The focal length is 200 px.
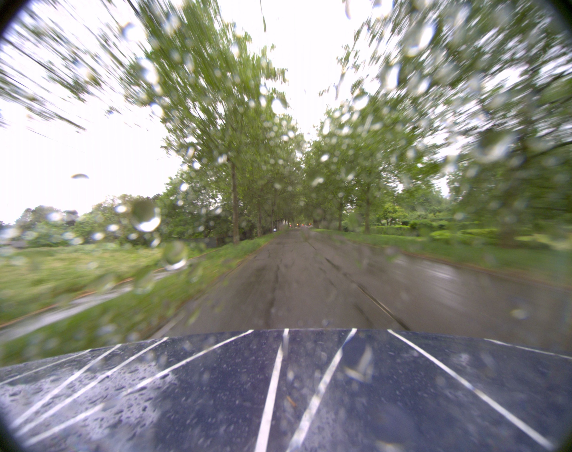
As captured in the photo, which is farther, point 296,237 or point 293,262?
point 296,237

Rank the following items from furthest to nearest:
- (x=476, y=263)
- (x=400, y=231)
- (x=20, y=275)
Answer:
(x=400, y=231) > (x=20, y=275) > (x=476, y=263)

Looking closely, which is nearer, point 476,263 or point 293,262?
point 476,263

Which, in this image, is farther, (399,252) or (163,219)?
(163,219)

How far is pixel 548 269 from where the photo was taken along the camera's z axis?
194 inches

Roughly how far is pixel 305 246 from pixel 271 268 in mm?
7275

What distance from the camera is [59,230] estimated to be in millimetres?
36964

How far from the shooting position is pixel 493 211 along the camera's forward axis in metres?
13.8

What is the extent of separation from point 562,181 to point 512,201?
841cm

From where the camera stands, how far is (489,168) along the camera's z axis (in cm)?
1311

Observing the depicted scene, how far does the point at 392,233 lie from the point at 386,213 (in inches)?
399

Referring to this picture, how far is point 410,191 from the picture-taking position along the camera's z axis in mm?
20620

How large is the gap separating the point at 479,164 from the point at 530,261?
14456 mm

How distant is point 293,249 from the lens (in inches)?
521

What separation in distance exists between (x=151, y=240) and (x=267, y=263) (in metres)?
26.0

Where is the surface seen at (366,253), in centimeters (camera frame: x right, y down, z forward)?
(423, 133, 1066)

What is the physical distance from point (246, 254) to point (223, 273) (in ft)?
9.25

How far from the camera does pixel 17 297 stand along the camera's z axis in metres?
8.50

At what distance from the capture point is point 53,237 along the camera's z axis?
36.7 m

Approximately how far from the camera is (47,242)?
117 feet

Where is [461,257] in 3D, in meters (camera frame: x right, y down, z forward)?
(5.72, 0.97, 6.59)

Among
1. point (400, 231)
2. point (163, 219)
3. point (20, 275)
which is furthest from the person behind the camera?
point (400, 231)

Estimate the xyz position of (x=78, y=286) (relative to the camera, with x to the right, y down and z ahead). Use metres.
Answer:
(-10.60, 2.93, 10.19)
